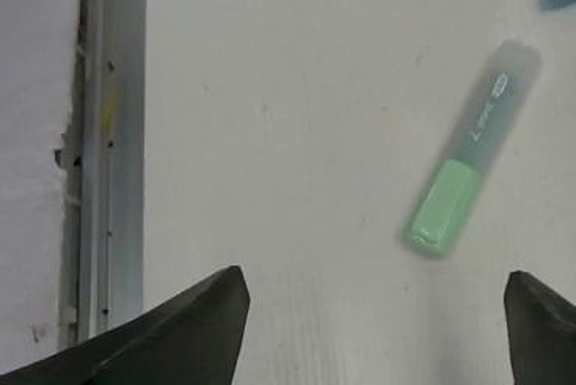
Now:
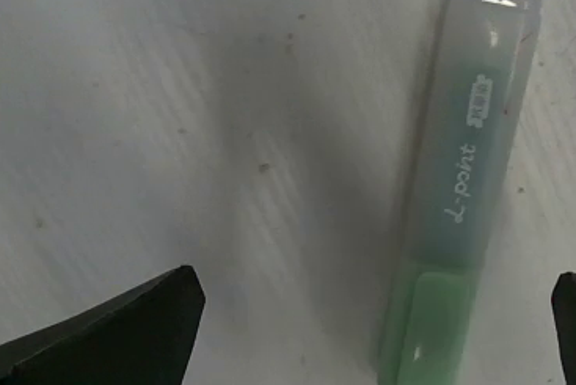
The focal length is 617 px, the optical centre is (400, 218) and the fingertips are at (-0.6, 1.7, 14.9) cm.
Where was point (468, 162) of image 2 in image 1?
[487, 113]
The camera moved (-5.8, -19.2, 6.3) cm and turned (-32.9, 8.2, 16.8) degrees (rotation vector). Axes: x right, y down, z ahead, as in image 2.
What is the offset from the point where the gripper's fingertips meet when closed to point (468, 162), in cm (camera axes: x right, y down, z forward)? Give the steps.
In image 1: (487, 113)
Lens distortion: small
Corrected for the turn = (487, 113) rotated by (32.9, -8.2, -16.8) degrees = (301, -357)
Shift in y = -357 - 162 = -519 px
Pixels from centre = -357 - 218 = -575 px
Depth = (focal length × move down - pixels from centre × move ahead) / shift = (617 × (-19.2) - (-575) × 6.3) / (-519) = (-11846.4 - (-3622.5)) / (-519) = -8223.9 / (-519) = 15.8 cm
Right of the camera = (x - centre x) × depth / focal length = (468 - 400) × 15.8 / 617 = 1.7 cm
Down from the camera = (y - centre y) × depth / focal length = (162 - 218) × 15.8 / 617 = -1.4 cm
Offset = (right, down, depth) - fingertips = (1.7, -1.4, 15.8) - (-0.6, 1.7, 14.9) = (2.3, -3.1, 0.9) cm
Is that point where the fingertips would close? no
